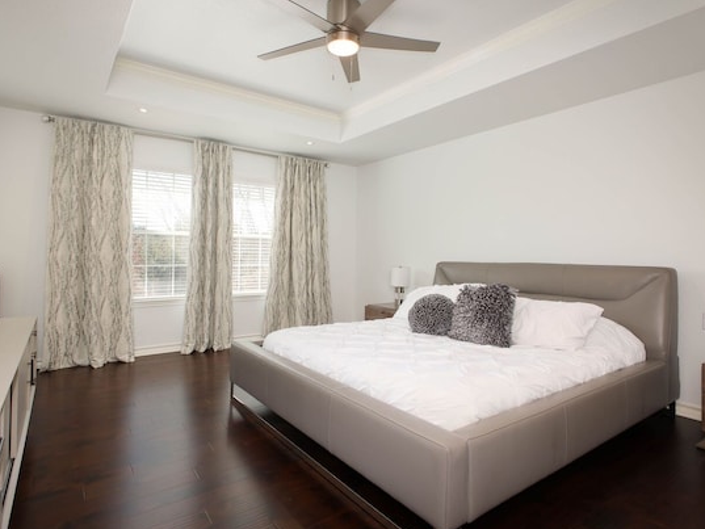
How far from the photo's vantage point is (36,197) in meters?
3.89

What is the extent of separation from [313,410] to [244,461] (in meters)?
0.52

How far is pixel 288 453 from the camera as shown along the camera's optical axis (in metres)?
2.39

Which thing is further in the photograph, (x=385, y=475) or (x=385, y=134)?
(x=385, y=134)

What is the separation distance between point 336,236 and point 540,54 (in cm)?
369

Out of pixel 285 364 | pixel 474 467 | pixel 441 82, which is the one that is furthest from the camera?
pixel 441 82

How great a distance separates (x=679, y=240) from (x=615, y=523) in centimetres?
210

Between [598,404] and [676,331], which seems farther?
[676,331]

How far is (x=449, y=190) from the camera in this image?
15.0 ft

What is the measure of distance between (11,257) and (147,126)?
5.90 feet

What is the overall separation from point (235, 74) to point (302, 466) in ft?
10.6

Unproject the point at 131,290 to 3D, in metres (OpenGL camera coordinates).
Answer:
(-2.31, -0.27, -4.23)

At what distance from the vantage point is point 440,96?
135 inches

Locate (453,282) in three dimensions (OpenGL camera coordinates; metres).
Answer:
(1.06, -0.19, -4.24)

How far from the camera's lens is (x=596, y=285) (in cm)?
318

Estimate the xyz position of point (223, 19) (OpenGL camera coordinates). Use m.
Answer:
(-0.88, 1.67, -2.68)

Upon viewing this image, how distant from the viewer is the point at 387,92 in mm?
3912

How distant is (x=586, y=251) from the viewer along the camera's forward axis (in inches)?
134

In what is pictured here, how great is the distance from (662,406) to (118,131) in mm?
5251

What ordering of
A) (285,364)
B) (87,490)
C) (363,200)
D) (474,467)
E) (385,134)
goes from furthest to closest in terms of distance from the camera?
(363,200) > (385,134) > (285,364) > (87,490) > (474,467)

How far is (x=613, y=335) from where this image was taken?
280 cm

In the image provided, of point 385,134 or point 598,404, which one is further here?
point 385,134

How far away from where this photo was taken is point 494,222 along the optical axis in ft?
13.5
